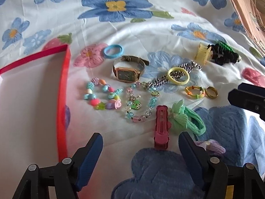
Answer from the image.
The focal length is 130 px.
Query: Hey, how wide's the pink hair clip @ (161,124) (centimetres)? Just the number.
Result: 1.7
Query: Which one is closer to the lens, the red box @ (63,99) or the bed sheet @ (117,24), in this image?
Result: red box
